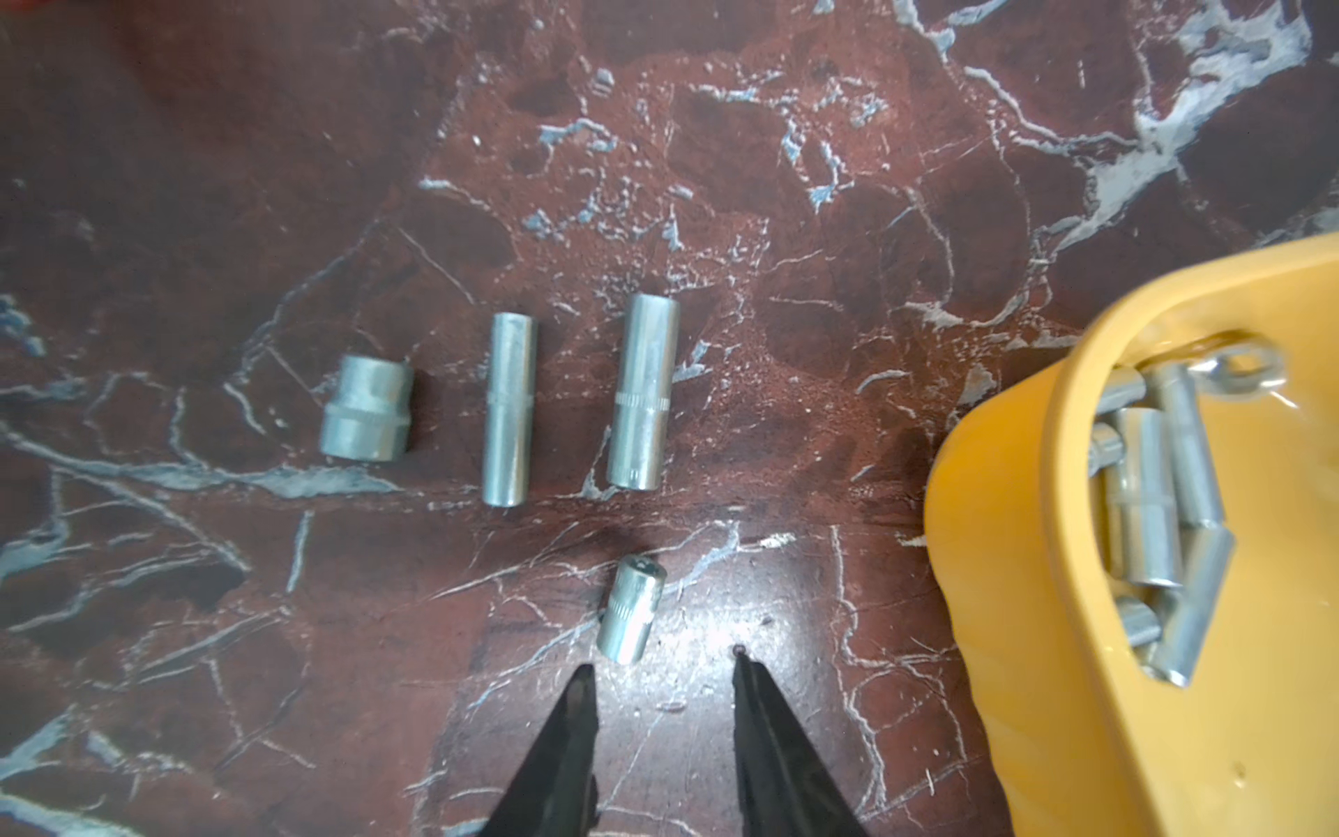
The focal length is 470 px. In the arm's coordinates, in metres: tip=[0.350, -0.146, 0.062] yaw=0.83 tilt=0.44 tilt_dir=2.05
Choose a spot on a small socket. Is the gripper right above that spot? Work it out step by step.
Small socket: pixel (631, 614)
Going straight down, the gripper lands at: (650, 608)
Offset right in the picture ≈ -0.005 m
Offset up in the picture ≈ -0.002 m
Picture right, in the arm's axes = (cos(yaw), sin(yaw)) = (cos(0.83), sin(0.83)) = (0.675, 0.738)
Picture up, in the arm's axes = (-sin(yaw), cos(yaw)) = (-0.738, 0.675)
Move = offset right × picture right + offset up × picture up = -0.005 × (0.675, 0.738) + (-0.002) × (-0.738, 0.675) = (-0.002, -0.005) m
Goal = tip + move = (0.350, -0.146) + (-0.002, -0.005) = (0.348, -0.151) m
Distance to move = √((-0.002)² + (-0.005)²) = 0.005 m
Lined up (within 0.02 m)? 0.005 < 0.02, so yes
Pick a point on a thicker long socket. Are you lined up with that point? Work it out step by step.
Thicker long socket: pixel (642, 393)
Going straight down, the gripper lands at: (650, 608)
Offset right in the picture ≈ -0.001 m
Offset up in the picture ≈ 0.055 m
Picture right, in the arm's axes = (cos(yaw), sin(yaw)) = (cos(0.83), sin(0.83)) = (0.675, 0.738)
Picture up, in the arm's axes = (-sin(yaw), cos(yaw)) = (-0.738, 0.675)
Move = offset right × picture right + offset up × picture up = -0.001 × (0.675, 0.738) + 0.055 × (-0.738, 0.675) = (-0.041, 0.036) m
Goal = tip + move = (0.350, -0.146) + (-0.041, 0.036) = (0.309, -0.110) m
Distance to move = √((-0.041)² + 0.036²) = 0.055 m
Lined up (within 0.02 m)? 0.055 ≥ 0.02, so no
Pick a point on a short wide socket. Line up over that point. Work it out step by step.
Short wide socket: pixel (367, 418)
Going straight down, the gripper lands at: (650, 608)
Offset right in the picture ≈ -0.067 m
Offset up in the picture ≈ 0.050 m
Picture right, in the arm's axes = (cos(yaw), sin(yaw)) = (cos(0.83), sin(0.83)) = (0.675, 0.738)
Picture up, in the arm's axes = (-sin(yaw), cos(yaw)) = (-0.738, 0.675)
Move = offset right × picture right + offset up × picture up = -0.067 × (0.675, 0.738) + 0.050 × (-0.738, 0.675) = (-0.082, -0.016) m
Goal = tip + move = (0.350, -0.146) + (-0.082, -0.016) = (0.268, -0.162) m
Distance to move = √((-0.082)² + (-0.016)²) = 0.084 m
Lined up before moving (within 0.02 m)? 0.084 ≥ 0.02, so no
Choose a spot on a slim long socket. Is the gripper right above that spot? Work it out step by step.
Slim long socket: pixel (508, 411)
Going straight down, the gripper lands at: (650, 608)
Offset right in the picture ≈ -0.036 m
Offset up in the picture ≈ 0.050 m
Picture right, in the arm's axes = (cos(yaw), sin(yaw)) = (cos(0.83), sin(0.83)) = (0.675, 0.738)
Picture up, in the arm's axes = (-sin(yaw), cos(yaw)) = (-0.738, 0.675)
Move = offset right × picture right + offset up × picture up = -0.036 × (0.675, 0.738) + 0.050 × (-0.738, 0.675) = (-0.061, 0.007) m
Goal = tip + move = (0.350, -0.146) + (-0.061, 0.007) = (0.289, -0.139) m
Distance to move = √((-0.061)² + 0.007²) = 0.061 m
Lined up (within 0.02 m)? 0.061 ≥ 0.02, so no
